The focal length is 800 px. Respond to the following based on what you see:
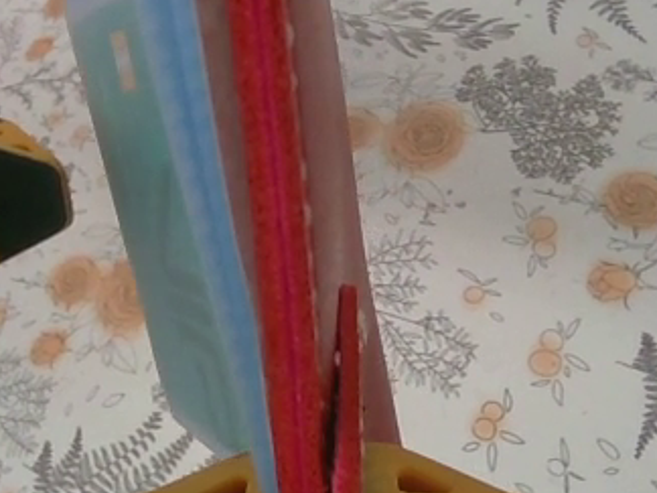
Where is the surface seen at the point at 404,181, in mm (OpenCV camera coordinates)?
(37, -32, 394)

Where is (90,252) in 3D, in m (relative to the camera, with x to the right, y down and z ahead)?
(-0.134, 0.003, 0.448)

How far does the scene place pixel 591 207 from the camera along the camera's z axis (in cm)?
35.5

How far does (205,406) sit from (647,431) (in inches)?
8.68

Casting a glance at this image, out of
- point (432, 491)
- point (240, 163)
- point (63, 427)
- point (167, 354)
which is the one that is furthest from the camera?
point (63, 427)

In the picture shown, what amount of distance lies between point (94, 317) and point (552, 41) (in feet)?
0.911

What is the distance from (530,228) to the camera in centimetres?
36.1

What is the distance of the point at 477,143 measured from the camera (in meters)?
0.389

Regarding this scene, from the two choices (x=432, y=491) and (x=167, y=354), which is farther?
(x=167, y=354)

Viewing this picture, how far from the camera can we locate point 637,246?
0.341m

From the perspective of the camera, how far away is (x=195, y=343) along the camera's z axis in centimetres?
15.0

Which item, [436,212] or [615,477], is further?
[436,212]

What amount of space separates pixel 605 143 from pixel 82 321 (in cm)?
28.1

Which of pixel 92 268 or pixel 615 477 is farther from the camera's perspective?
pixel 92 268

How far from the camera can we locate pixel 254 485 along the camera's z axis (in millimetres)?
83

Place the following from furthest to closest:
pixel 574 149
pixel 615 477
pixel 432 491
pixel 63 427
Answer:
pixel 63 427 > pixel 574 149 > pixel 615 477 > pixel 432 491

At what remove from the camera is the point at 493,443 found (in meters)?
0.331

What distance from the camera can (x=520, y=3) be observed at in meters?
0.412

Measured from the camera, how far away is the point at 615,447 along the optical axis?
1.031 feet

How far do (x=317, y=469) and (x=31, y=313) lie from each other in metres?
0.417

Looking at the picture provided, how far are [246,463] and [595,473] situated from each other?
26.1cm

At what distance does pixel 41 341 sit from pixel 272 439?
406mm

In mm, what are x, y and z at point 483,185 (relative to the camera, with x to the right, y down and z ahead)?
(73, -29, 378)
